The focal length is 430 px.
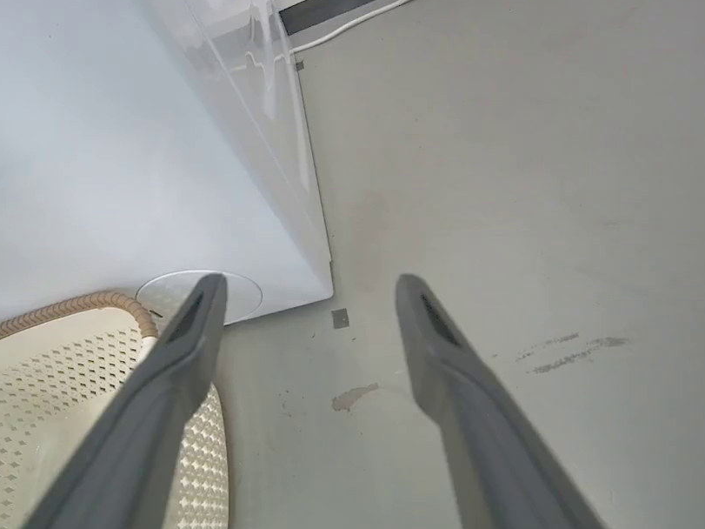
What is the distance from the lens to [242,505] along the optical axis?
0.37m

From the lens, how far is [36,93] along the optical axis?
0.606 feet

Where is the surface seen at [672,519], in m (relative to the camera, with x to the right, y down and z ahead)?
(0.221, 0.177, 0.314)

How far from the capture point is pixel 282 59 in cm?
55.4

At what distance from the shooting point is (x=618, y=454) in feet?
1.12

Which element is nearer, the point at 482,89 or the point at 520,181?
the point at 520,181

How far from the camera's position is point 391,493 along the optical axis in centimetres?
35.6

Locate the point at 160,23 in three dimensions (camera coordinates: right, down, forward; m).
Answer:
(-0.084, -0.106, 0.176)

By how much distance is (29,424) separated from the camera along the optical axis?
0.43 metres

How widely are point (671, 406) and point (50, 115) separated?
0.46 m

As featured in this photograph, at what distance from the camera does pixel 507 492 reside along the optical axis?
6.4cm

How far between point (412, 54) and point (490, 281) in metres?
0.37

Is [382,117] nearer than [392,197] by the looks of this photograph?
No

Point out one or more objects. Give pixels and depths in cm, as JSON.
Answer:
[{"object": "washing machine", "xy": [48, 127], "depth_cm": 20.0}]

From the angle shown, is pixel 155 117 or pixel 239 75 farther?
pixel 239 75

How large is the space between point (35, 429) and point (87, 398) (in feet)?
0.24

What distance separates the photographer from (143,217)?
0.27m

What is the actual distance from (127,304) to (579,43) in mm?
589
